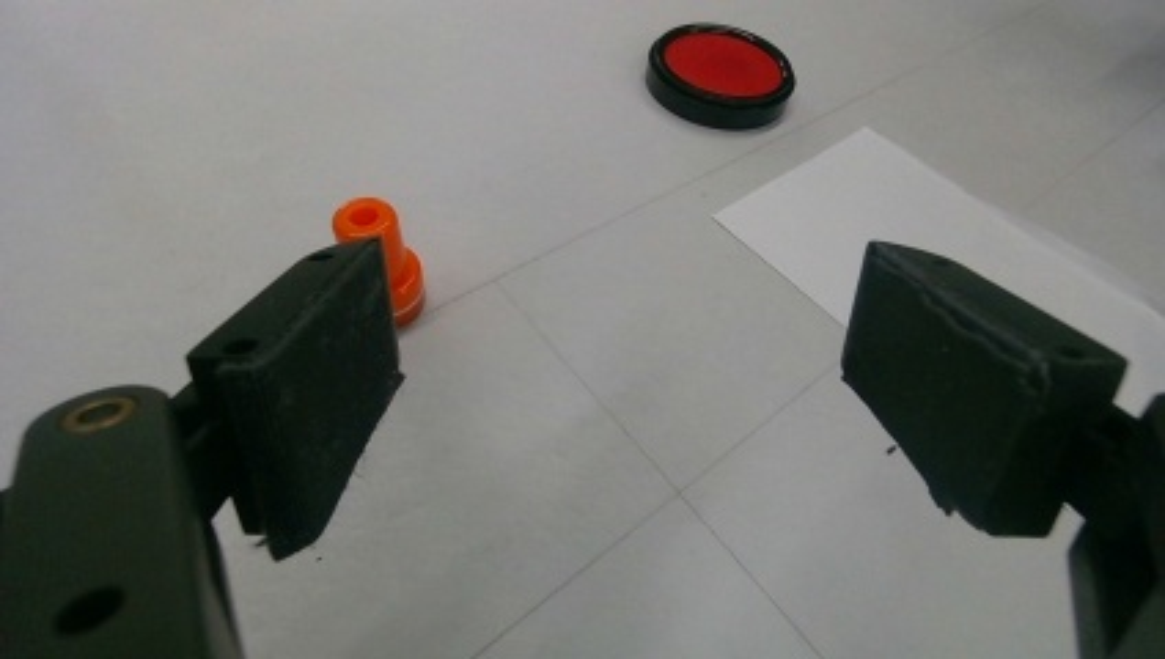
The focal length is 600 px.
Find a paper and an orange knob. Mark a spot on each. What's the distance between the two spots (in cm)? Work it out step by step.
Paper: pixel (864, 196), depth ≈ 24.8 cm
Orange knob: pixel (366, 221), depth ≈ 16.7 cm
Offset in the image plane ≈ 18.0 cm
Depth offset = 24.8 − 16.7 = 8.1 cm
Straight-line distance = √(offset in the image plane² + depth offset²) = √(18.0² + 8.1²) = 19.7 cm
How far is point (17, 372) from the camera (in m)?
0.162
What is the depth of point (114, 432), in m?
0.062
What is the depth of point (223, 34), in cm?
26.7
